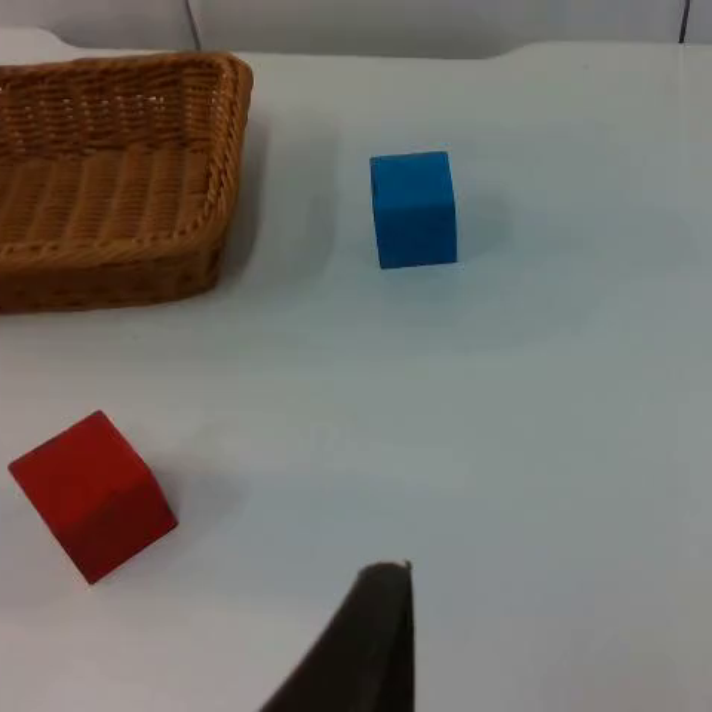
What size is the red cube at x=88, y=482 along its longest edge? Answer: around 7 cm
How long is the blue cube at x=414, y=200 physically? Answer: around 7 cm
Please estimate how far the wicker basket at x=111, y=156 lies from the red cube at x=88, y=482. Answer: around 30 cm
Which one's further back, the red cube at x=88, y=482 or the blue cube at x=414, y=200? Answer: the blue cube
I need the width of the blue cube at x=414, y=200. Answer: around 5 cm
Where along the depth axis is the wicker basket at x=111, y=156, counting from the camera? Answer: around 63 cm
